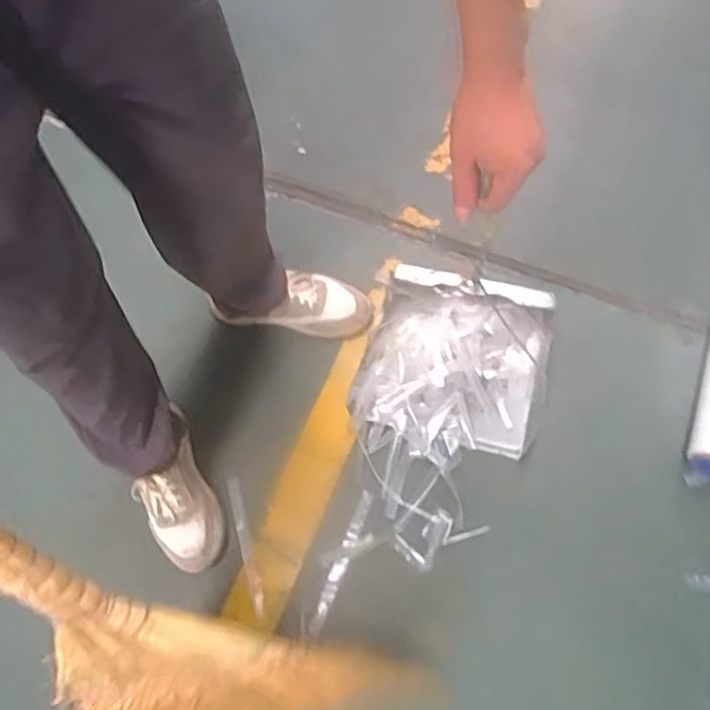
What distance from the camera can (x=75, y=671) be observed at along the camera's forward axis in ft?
2.380

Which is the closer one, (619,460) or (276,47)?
(619,460)

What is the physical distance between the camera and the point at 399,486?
1024 millimetres

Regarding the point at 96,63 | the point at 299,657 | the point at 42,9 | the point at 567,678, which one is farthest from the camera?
the point at 567,678

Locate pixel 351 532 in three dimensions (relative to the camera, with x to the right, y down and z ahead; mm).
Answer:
(-3, 269, 1021)

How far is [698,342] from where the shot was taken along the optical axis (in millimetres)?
1044

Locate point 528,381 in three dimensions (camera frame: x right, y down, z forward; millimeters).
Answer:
(276, 41, 1037)

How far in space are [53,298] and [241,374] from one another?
1.640 feet

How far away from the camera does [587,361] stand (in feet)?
3.519

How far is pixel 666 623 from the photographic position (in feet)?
3.096

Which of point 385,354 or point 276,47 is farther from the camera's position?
point 276,47

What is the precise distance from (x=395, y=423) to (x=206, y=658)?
442mm

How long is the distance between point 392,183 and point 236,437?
1.716 feet

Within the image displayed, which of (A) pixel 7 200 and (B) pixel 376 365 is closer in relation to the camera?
(A) pixel 7 200

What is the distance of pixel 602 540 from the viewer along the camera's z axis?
3.336 feet

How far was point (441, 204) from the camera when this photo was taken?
1.189 meters

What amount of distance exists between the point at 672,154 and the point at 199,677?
47.81 inches

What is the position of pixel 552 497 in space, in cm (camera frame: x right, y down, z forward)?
(32.1, 23.1, 105.7)

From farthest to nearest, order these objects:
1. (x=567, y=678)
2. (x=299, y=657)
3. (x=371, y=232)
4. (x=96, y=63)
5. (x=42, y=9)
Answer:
(x=371, y=232), (x=567, y=678), (x=299, y=657), (x=96, y=63), (x=42, y=9)

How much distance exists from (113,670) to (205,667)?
0.302 ft

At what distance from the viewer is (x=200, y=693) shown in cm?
78.9

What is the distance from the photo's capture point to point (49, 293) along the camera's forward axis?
675mm

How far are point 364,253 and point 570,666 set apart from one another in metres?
0.743
